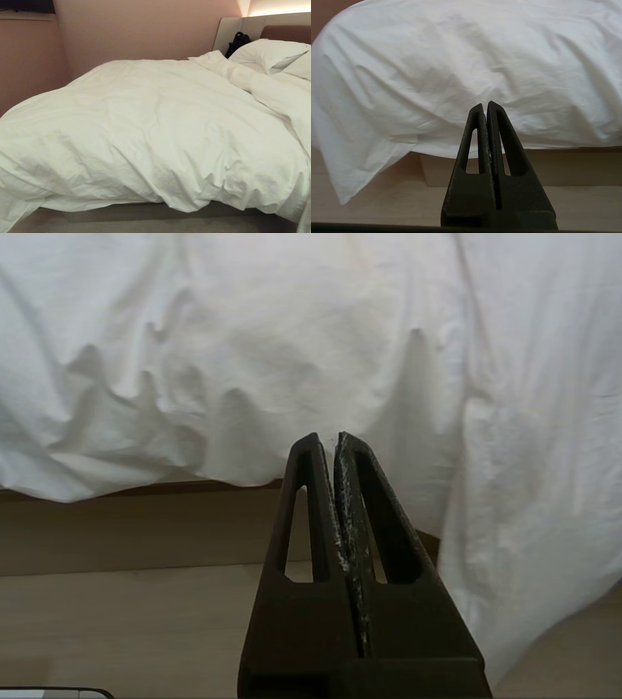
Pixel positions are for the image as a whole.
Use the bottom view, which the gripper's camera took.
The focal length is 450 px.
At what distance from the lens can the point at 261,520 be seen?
772 mm

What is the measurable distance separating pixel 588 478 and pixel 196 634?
25.34 inches

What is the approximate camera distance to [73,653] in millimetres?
752

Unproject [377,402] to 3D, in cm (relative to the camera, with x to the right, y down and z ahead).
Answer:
(6.0, -5.8, 41.0)

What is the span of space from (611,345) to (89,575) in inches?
34.75

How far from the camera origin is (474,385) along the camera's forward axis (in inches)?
15.72

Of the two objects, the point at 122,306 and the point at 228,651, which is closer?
the point at 122,306

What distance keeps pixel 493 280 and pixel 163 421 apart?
0.331m

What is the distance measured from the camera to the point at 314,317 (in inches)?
15.21

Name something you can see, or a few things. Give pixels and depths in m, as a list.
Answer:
- hanging duvet (549, 422): 0.398 m

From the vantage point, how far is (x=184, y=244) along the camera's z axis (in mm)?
397

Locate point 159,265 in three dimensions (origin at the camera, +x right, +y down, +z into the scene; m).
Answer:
(-0.141, -0.187, 0.413)

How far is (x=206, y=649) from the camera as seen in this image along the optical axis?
2.484 ft

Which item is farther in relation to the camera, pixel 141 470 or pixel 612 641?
pixel 612 641

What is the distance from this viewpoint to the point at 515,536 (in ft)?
1.448

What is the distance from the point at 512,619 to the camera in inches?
18.57

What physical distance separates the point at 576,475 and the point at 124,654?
73.0cm

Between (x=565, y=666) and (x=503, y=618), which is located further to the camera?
(x=565, y=666)
